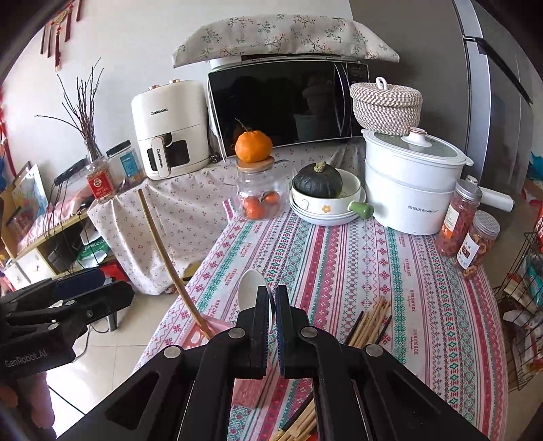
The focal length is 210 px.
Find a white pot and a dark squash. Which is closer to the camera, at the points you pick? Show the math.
White pot: at (410, 210), depth ≈ 32.6 cm
Dark squash: at (319, 179), depth ≈ 38.9 cm
Compare the depths: 32.6 < 38.9
Closer: white pot
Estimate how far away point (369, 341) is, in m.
0.231
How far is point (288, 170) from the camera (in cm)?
49.0
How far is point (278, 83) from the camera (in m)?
0.417
